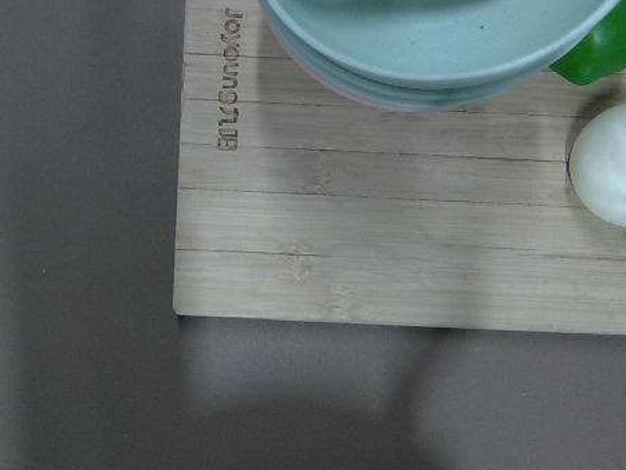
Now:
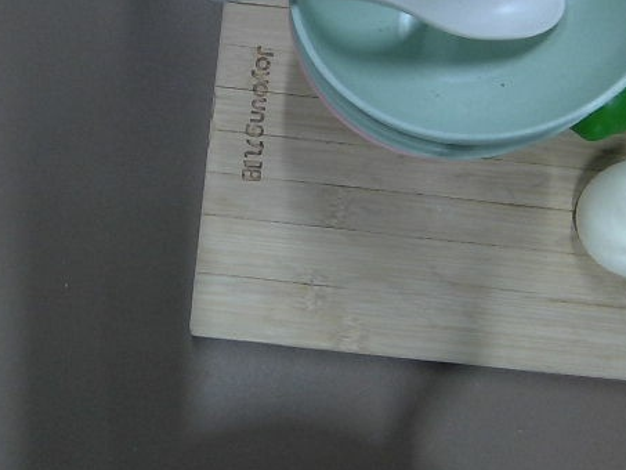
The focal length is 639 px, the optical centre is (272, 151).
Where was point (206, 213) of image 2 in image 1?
[183, 187]
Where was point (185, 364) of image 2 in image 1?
[172, 345]
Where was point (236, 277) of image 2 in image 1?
[218, 251]
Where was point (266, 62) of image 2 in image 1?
[235, 25]
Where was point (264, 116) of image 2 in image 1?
[237, 82]
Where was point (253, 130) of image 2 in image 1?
[226, 97]
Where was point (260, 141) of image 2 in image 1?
[234, 108]
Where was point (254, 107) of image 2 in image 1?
[226, 72]
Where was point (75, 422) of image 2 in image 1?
[61, 412]
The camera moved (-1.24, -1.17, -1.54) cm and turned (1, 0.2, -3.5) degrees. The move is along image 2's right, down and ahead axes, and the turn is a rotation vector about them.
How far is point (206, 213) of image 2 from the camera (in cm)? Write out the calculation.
Same point in image 1: (183, 187)
Lens distortion: small
Corrected for the turn = (183, 187) rotated by (-1, -0.2, 3.5) degrees = (178, 193)
Parallax in x = 178 − 206 = -28 px
Pixels from centre = 178 − 272 = -94 px
Depth = (focal length × move right − pixels from centre × move ahead) / parallax = (639 × (-1.24) − (-94) × (-1.54)) / (-28) = (-792.36 − 144.76) / (-28) = -937.12 / (-28) = 33.5 cm
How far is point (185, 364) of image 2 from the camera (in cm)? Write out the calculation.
Same point in image 1: (172, 345)
Lens distortion: small
Corrected for the turn = (172, 345) rotated by (-1, -0.2, 3.5) degrees = (157, 351)
Parallax in x = 157 − 185 = -28 px
Pixels from centre = 157 − 272 = -115 px
Depth = (focal length × move right − pixels from centre × move ahead) / parallax = (639 × (-1.24) − (-115) × (-1.54)) / (-28) = (-792.36 − 177.1) / (-28) = -969.46 / (-28) = 34.6 cm
